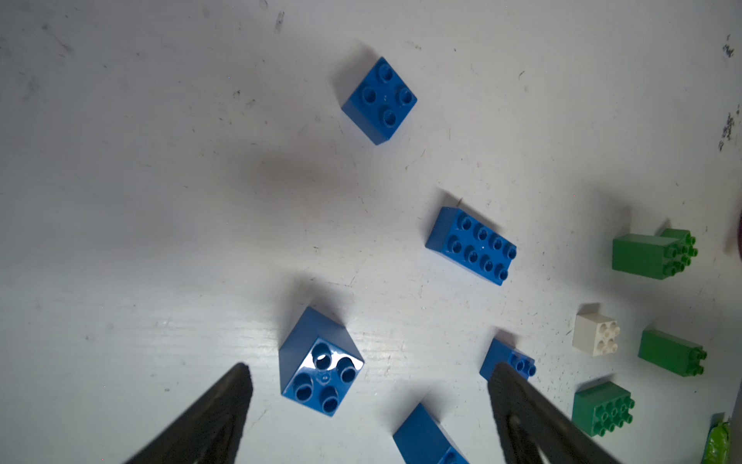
how far is the small blue lego brick at (x=380, y=103) in front of gripper along the direction its pointing
Measure in cm. Number only.
=> 10.1
how far is the blue cube brick at (x=320, y=361) in front of gripper along the direction its pointing
Measure in cm. Number only.
=> 2.7
Q: in the gripper frame, how should the end effector translate to align with the small blue lego brick at (x=380, y=103)? Measure in cm.
=> right: 0.6, then up: 7.9
Where does the blue cube brick at (x=320, y=361) sit, left or right, with respect to the gripper?
=> left
